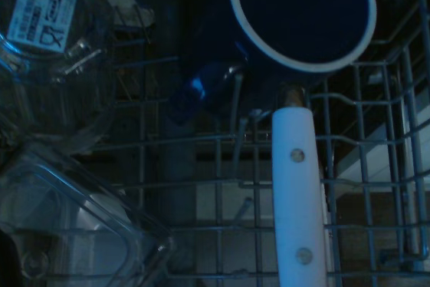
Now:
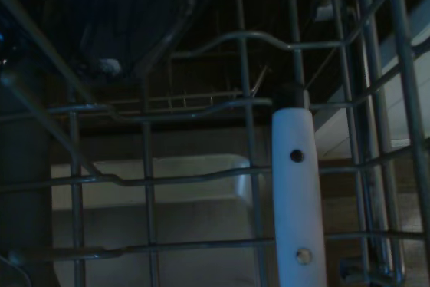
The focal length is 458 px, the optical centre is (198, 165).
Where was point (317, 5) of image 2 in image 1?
[369, 74]
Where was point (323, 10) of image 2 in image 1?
[374, 77]
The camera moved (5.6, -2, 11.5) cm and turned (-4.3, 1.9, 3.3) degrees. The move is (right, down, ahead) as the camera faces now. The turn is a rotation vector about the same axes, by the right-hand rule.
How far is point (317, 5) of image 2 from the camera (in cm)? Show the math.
In image 1: (369, 74)
Lens distortion: small
Without the rotation = (369, 74) rotated by (4.3, -1.9, -3.3) degrees = (348, 30)
Shift in x = 348 - 317 = 31 px
Pixels from centre = 348 - 198 = 150 px
Depth = (focal length * move right - pixels from centre * move ahead) / shift = (458 * 5.6 - 150 * 11.5) / 31 = (2564.8 - 1725) / 31 = 839.8 / 31 = 27.1 cm
